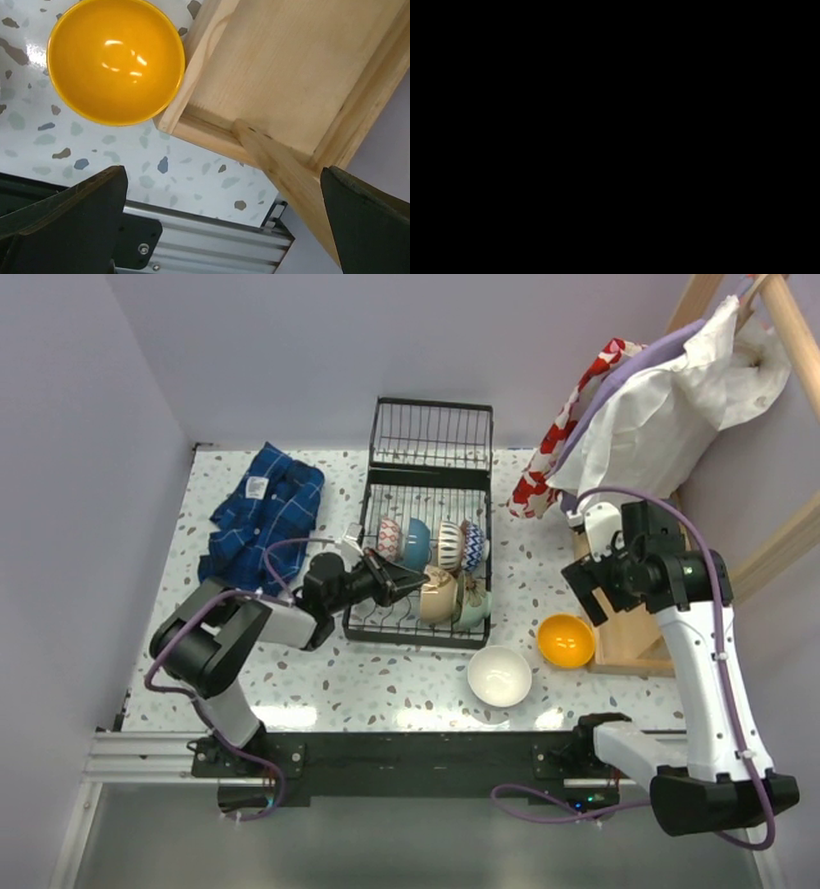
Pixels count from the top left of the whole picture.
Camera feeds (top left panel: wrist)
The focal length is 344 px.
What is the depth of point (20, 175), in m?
0.352
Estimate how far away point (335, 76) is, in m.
0.422
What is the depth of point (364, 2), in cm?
39.5
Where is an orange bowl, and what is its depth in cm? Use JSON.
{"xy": [116, 59], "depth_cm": 31.6}
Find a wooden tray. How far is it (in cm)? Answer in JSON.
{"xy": [332, 26], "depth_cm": 39.5}
